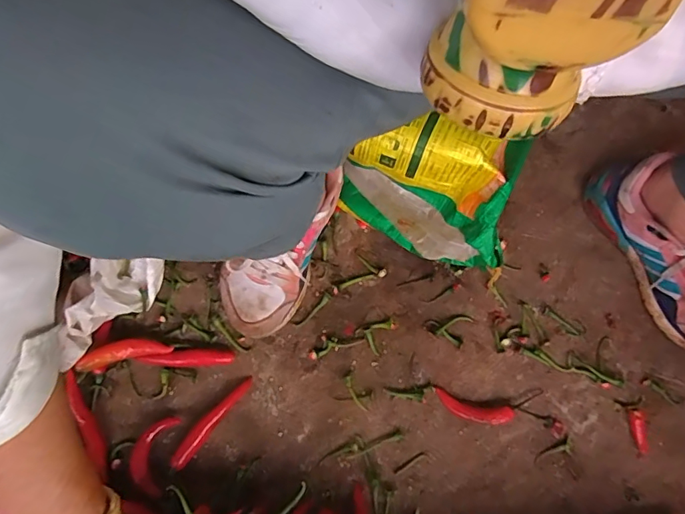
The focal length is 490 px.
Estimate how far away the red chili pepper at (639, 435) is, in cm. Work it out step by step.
Edges: (635, 409), (641, 456)
Physical size ≈ 5.2 cm
Size in pixels = √((641 − 635)² + (456 − 409)²) = 47 px
Depth = focal length × physical size ÷ size in pixels = 490 × 5.2 ÷ 47 = 54.2 cm
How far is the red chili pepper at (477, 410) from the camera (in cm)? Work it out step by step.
Edges: (435, 392), (515, 414)
Physical size ≈ 9.2 cm
Size in pixels = √((515 − 435)² + (414 − 392)²) = 83 px
Depth = focal length × physical size ÷ size in pixels = 490 × 9.2 ÷ 83 = 54.3 cm
